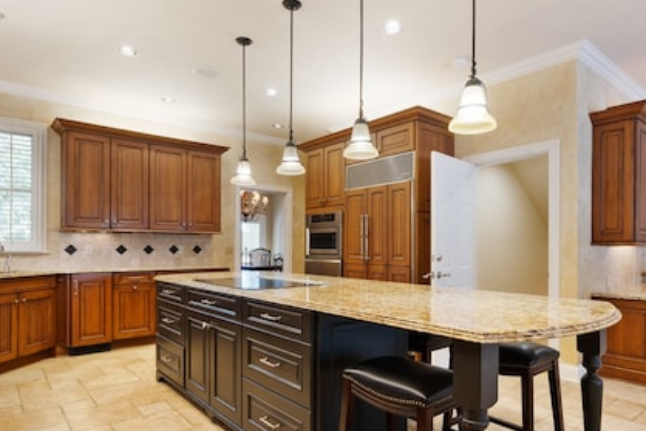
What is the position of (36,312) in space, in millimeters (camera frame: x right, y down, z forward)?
(-2843, 999, 4455)

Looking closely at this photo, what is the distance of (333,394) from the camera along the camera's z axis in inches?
77.8

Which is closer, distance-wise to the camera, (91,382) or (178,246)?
(91,382)

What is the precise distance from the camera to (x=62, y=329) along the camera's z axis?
4669 mm

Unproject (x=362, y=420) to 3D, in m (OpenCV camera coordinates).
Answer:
(0.20, 1.04, 2.05)

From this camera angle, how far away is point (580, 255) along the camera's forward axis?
3.63m

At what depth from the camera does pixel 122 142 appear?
5.28 meters

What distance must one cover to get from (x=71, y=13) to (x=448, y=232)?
3.54 m

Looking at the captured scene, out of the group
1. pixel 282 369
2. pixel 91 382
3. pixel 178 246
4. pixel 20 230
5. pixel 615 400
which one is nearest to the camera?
pixel 282 369

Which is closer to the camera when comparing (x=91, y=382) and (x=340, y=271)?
(x=91, y=382)

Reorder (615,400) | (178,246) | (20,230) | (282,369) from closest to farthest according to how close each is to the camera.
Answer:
(282,369)
(615,400)
(20,230)
(178,246)

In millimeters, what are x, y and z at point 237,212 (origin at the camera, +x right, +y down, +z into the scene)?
(-1228, -11, 6454)

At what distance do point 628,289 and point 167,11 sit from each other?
4757 mm

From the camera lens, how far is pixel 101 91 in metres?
5.30

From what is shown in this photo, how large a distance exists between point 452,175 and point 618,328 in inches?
80.2

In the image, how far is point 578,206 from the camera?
367 cm

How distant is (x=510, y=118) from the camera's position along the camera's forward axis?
4.21 meters

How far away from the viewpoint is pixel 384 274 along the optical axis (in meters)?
4.46

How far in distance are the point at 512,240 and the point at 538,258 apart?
520mm

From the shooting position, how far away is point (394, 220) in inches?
173

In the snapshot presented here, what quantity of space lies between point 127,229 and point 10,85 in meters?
1.88

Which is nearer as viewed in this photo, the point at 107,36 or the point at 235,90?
the point at 107,36

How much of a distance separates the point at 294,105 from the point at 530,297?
13.5ft
